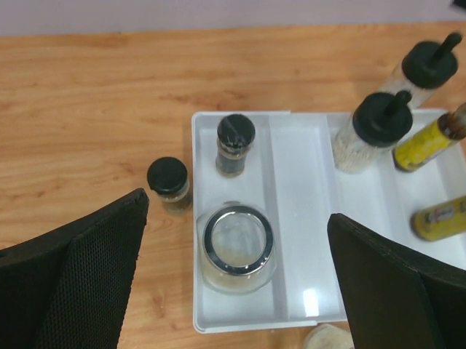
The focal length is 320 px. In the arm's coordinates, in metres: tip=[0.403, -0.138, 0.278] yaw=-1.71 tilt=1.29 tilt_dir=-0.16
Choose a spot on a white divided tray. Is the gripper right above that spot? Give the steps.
White divided tray: pixel (291, 183)
Where the gripper would land: (226, 264)
Gap right in the picture: about 0.089 m
Gap up in the picture: about 0.127 m
Picture right, in the arm's axes = (cos(yaw), sin(yaw)) = (cos(-1.71), sin(-1.71)) = (-0.139, -0.990)
Picture up, in the arm's axes = (-sin(yaw), cos(yaw)) = (0.990, -0.139)
Move = gap right * picture right + gap up * picture up = 0.089 * (-0.139, -0.990) + 0.127 * (0.990, -0.139) = (0.113, -0.106) m
New position = tip + move = (0.403, -0.138) + (0.113, -0.106) = (0.516, -0.244) m
Distance to move = sqrt(0.113^2 + (-0.106)^2) = 0.155 m
Lined up (within 0.02 m)? 0.155 >= 0.02, so no
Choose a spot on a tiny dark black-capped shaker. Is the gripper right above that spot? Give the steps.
Tiny dark black-capped shaker: pixel (236, 126)
Where the gripper would land: (226, 264)
Gap right in the picture: about 0.005 m
Gap up in the picture: about 0.142 m
Picture right, in the arm's axes = (cos(yaw), sin(yaw)) = (cos(-1.71), sin(-1.71)) = (-0.139, -0.990)
Picture up, in the arm's axes = (-sin(yaw), cos(yaw)) = (0.990, -0.139)
Move = gap right * picture right + gap up * picture up = 0.005 * (-0.139, -0.990) + 0.142 * (0.990, -0.139) = (0.140, -0.025) m
New position = tip + move = (0.403, -0.138) + (0.140, -0.025) = (0.543, -0.163) m
Distance to move = sqrt(0.140^2 + (-0.025)^2) = 0.142 m
Lined up (within 0.02 m)? 0.142 >= 0.02, so no
